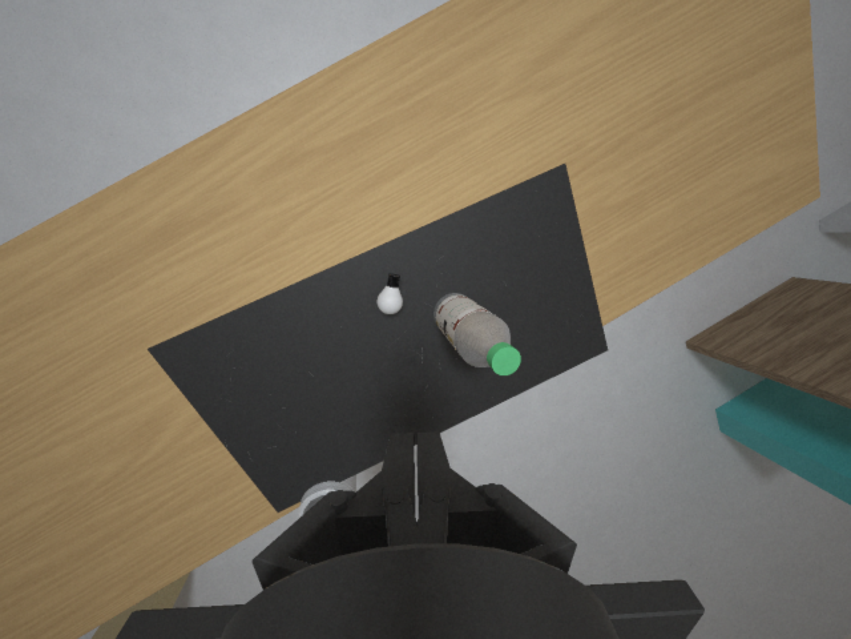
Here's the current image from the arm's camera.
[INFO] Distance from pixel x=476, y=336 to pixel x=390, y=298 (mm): 140
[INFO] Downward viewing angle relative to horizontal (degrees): 71
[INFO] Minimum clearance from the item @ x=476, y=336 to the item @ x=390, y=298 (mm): 52
